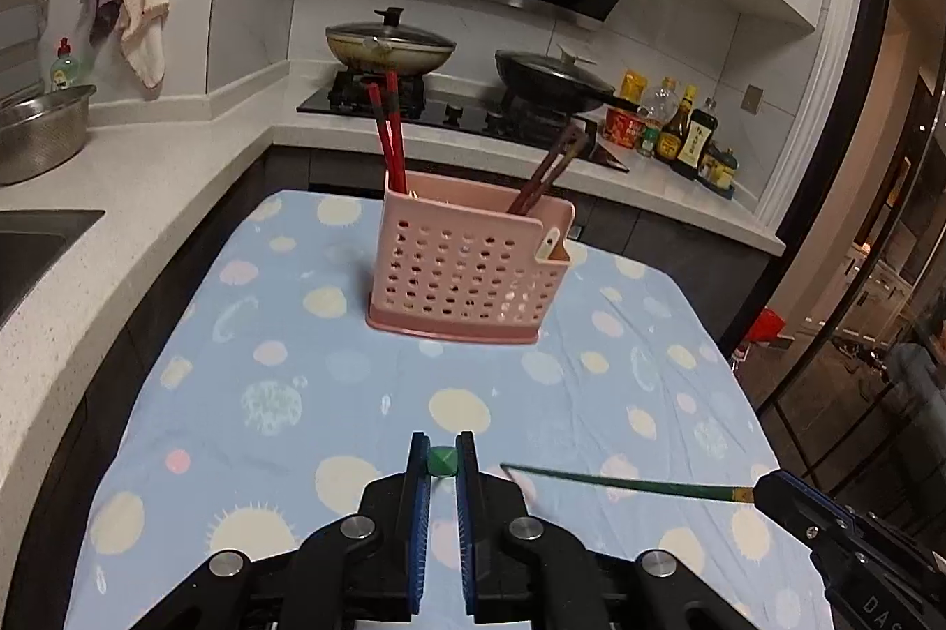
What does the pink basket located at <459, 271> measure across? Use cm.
about 18 cm
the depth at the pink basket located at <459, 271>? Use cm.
about 38 cm
